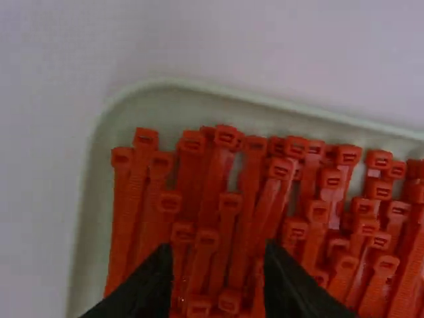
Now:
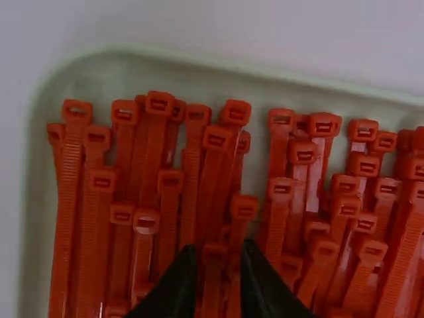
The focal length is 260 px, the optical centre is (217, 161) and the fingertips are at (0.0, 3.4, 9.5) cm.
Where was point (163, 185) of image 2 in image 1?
[224, 208]
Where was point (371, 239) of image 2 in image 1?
[385, 254]
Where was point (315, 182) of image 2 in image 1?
[335, 203]
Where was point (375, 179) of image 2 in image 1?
[388, 202]
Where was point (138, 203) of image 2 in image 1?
[196, 223]
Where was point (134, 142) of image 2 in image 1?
[194, 167]
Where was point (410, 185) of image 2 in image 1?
[418, 208]
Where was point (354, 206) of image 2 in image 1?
[373, 226]
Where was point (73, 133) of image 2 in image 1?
[141, 158]
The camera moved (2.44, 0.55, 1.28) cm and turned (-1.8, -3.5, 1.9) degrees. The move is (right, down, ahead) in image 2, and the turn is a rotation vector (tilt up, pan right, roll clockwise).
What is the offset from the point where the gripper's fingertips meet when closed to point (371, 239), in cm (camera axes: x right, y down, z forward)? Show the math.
Same point in image 1: (385, 254)
Lens distortion: small
Corrected for the turn = (385, 254) rotated by (1.8, 3.5, -1.9) degrees = (410, 243)
Shift in x = 410 - 371 = 39 px
Pixels from centre = 410 - 217 = 193 px
Depth = (focal length · move right - pixels from centre · move ahead) / shift = (260 · 2.44 - 193 · 1.28) / 39 = (634.4 - 247.04) / 39 = 387.36 / 39 = 9.9 cm
Right of the camera = (x - centre x) · depth / focal length = (371 - 217) · 9.9 / 260 = 5.9 cm
Down from the camera = (y - centre y) · depth / focal length = (239 - 161) · 9.9 / 260 = 3.0 cm
From the fingertips = (right, down, depth) - fingertips = (5.9, 3.0, 9.9) - (0.0, 3.4, 9.5) = (5.9, -0.4, 0.4) cm
Would the fingertips close on that exact spot? no
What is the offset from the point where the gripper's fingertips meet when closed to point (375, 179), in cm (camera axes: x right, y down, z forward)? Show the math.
Same point in image 1: (388, 202)
Lens distortion: small
Corrected for the turn = (388, 202) rotated by (1.8, 3.5, -1.9) degrees = (412, 189)
Shift in x = 412 - 375 = 37 px
Pixels from centre = 412 - 217 = 195 px
Depth = (focal length · move right - pixels from centre · move ahead) / shift = (260 · 2.44 - 195 · 1.28) / 37 = (634.4 - 249.6) / 37 = 384.8 / 37 = 10.4 cm
Right of the camera = (x - centre x) · depth / focal length = (375 - 217) · 10.4 / 260 = 6.3 cm
Down from the camera = (y - centre y) · depth / focal length = (179 - 161) · 10.4 / 260 = 0.7 cm
From the fingertips = (right, down, depth) - fingertips = (6.3, 0.7, 10.4) - (0.0, 3.4, 9.5) = (6.3, -2.7, 0.9) cm
Would the fingertips close on that exact spot? no
